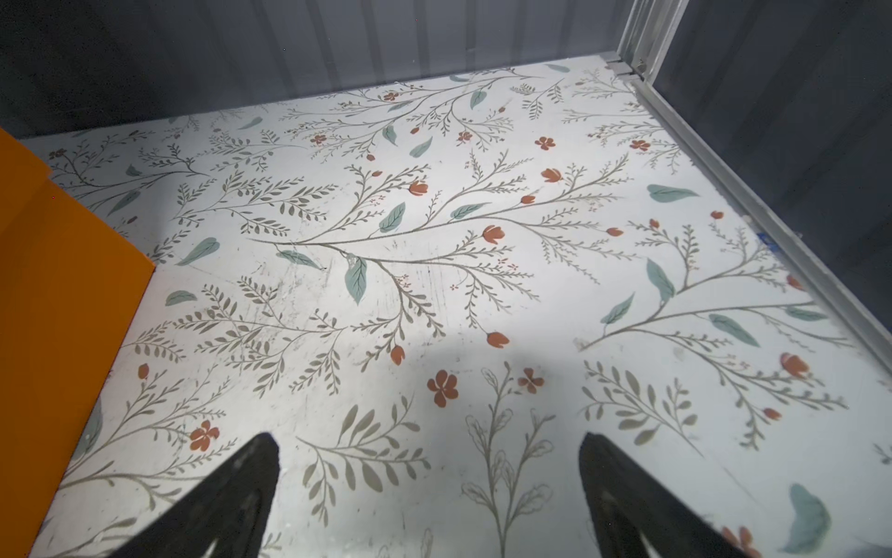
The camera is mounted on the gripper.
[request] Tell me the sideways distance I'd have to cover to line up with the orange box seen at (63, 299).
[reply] 20.0 centimeters left
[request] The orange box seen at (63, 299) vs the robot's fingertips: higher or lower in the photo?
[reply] higher
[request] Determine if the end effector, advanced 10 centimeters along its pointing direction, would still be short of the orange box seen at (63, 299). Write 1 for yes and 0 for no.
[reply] 0
